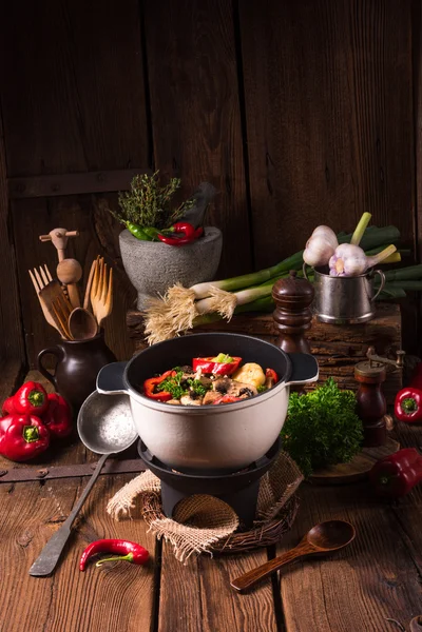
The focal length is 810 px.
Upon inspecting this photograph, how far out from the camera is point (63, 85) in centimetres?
309

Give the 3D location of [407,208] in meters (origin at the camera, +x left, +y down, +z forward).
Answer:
(-0.79, -0.44, 3.24)

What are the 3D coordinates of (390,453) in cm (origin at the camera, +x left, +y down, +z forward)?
(-56, 43, 249)

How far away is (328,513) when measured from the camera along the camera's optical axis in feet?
7.41

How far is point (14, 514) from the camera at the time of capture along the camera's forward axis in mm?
2322

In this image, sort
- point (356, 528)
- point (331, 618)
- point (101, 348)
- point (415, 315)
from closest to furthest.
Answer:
point (331, 618), point (356, 528), point (101, 348), point (415, 315)

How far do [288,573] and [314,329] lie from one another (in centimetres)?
104

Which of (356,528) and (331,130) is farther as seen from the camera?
(331,130)

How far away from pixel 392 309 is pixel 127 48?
140 centimetres

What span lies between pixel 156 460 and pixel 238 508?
248 mm

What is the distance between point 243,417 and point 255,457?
16cm

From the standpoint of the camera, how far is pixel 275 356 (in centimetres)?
221

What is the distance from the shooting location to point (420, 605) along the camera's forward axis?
1873mm

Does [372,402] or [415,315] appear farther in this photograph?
[415,315]

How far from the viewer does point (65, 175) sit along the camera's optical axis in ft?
10.4

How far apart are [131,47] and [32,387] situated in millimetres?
1336

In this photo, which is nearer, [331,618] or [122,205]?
[331,618]

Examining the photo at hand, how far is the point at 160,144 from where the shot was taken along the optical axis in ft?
10.4

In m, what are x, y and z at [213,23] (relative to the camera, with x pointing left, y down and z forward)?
(-0.01, -1.11, 3.04)

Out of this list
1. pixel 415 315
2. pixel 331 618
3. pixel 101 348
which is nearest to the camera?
pixel 331 618

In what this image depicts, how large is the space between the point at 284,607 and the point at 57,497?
0.83 m

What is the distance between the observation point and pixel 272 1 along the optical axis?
9.84 feet

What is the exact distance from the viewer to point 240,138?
318 centimetres
